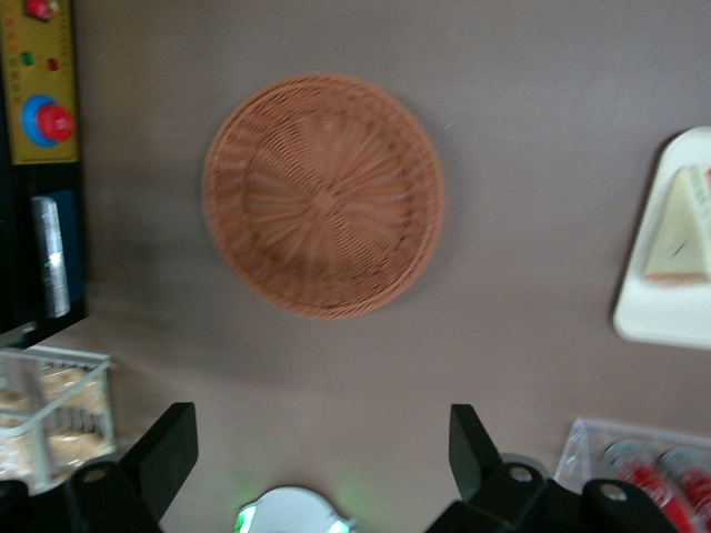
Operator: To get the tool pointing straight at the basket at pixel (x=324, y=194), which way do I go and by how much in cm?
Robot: 2.8 centimetres to the left, then 8.5 centimetres up
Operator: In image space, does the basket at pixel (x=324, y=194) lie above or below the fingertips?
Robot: above
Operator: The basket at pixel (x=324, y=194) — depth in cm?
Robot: 55.1 centimetres
